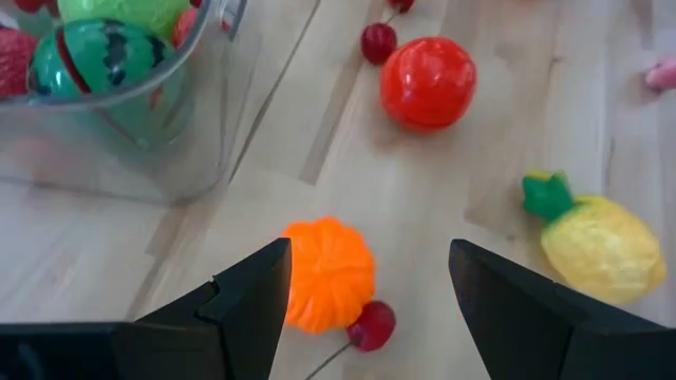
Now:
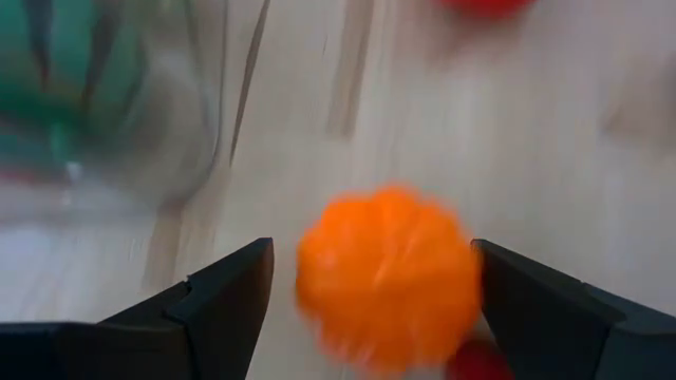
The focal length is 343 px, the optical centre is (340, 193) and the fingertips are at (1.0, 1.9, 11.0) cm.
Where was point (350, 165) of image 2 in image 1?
[309, 203]
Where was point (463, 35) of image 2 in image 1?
[399, 136]
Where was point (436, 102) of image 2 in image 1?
[373, 175]
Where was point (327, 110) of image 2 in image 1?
[302, 165]
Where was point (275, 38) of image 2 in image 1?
[278, 109]
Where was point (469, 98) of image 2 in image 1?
[394, 177]
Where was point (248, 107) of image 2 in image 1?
[249, 151]
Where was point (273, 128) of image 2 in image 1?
[263, 168]
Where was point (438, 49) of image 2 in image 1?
[382, 142]
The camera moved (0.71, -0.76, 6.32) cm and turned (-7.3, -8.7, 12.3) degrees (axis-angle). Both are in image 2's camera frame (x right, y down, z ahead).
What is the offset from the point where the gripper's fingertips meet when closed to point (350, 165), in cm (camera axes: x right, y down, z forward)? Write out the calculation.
Same point in image 1: (309, 203)
Lens distortion: small
Corrected for the turn = (309, 203) rotated by (7.3, 8.7, -12.3) degrees = (359, 160)
Disparity in x = 359 − 350 = 9 px, too small to triangulate
Estimated depth ≈ 12.6 cm
Right of the camera = (x − centre x) × depth ÷ focal length = (350 − 340) × 12.6 ÷ 343 = 0.4 cm
Down from the camera = (y − centre y) × depth ÷ focal length = (165 − 193) × 12.6 ÷ 343 = -1.0 cm
Offset = (right, down, depth) − fingertips = (0.4, -1.0, 12.6) − (1.0, 1.9, 11.0) = (-0.6, -2.9, 1.6) cm
Is that point where the fingertips would close? no
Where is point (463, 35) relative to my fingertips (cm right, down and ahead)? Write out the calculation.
Same point in image 1: (399, 136)
Lens distortion: small, but the parallax is too slight for a reliable depth
Estimated depth ≈ 13.6 cm
Right of the camera = (x − centre x) × depth ÷ focal length = (463 − 340) × 13.6 ÷ 343 = 4.9 cm
Down from the camera = (y − centre y) × depth ÷ focal length = (35 − 193) × 13.6 ÷ 343 = -6.3 cm
Offset = (right, down, depth) − fingertips = (4.9, -6.3, 13.6) − (1.0, 1.9, 11.0) = (3.9, -8.2, 2.6) cm
Is that point where the fingertips would close? no
